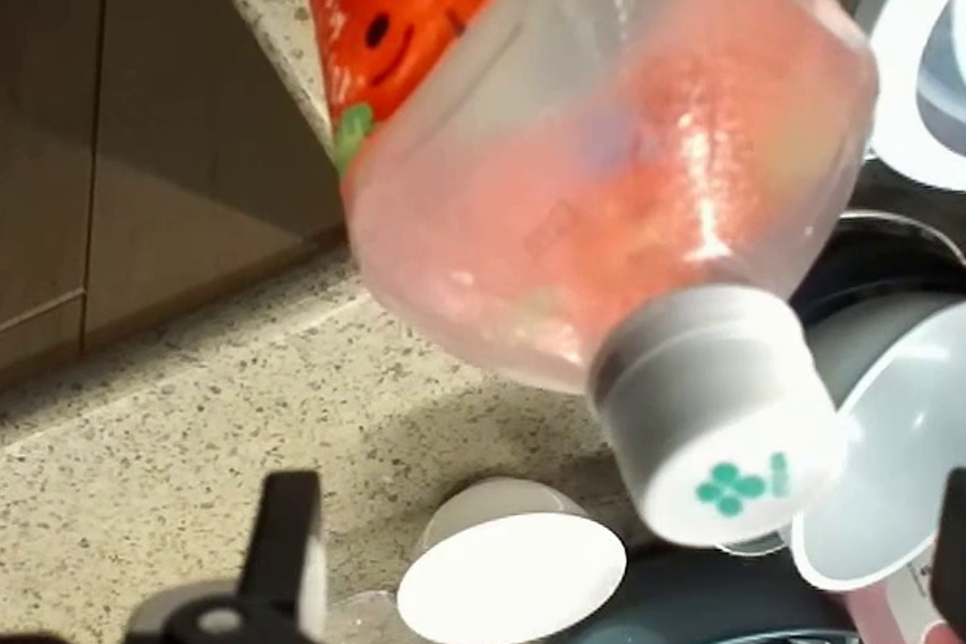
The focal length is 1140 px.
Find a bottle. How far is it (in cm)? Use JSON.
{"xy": [614, 140], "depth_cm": 16.7}
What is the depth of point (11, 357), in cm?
63.5
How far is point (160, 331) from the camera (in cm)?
56.4
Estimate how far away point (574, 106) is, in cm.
16.9
